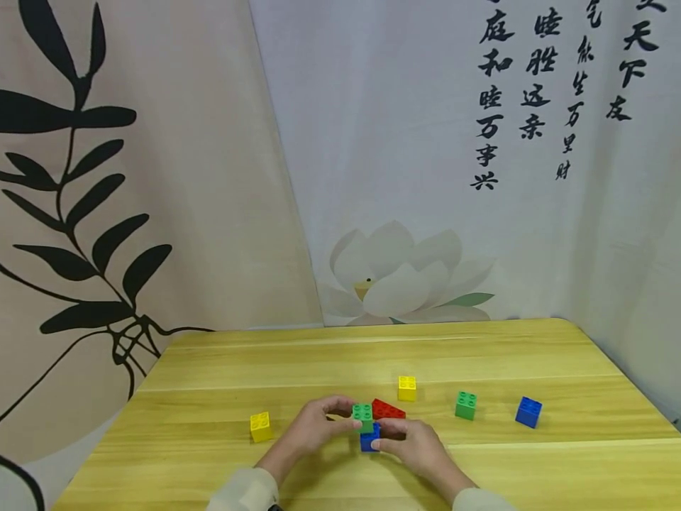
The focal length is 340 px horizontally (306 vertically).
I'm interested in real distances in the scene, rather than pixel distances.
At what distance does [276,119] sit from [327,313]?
0.497 meters

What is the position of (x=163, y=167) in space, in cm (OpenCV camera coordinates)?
(-32.5, -17.9, 63.3)

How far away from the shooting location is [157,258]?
736 mm

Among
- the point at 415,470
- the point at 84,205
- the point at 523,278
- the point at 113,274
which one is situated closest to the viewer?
the point at 415,470

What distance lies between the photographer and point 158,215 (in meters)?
0.690

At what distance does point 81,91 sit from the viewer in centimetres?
55.6

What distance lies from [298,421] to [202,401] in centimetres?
27.9

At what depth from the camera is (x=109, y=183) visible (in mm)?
627

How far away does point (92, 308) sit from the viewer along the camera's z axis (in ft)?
2.034

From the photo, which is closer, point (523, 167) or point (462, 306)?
point (523, 167)

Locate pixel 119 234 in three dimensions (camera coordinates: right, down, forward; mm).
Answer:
(-430, -46, 671)

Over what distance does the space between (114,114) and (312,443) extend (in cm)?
65.3

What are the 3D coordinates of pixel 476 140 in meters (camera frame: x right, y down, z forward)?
(0.245, -0.229, 0.607)

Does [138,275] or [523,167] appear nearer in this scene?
[523,167]

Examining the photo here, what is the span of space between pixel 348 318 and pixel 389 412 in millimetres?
287

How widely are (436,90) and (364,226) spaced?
0.297 m

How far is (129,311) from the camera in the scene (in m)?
0.700

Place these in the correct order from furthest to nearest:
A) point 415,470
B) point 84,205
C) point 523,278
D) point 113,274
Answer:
1. point 523,278
2. point 113,274
3. point 84,205
4. point 415,470

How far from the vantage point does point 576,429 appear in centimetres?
56.4

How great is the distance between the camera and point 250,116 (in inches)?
22.12

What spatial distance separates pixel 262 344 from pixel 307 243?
0.302 m

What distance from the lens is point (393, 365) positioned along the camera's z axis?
72.3cm

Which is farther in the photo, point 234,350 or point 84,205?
point 234,350
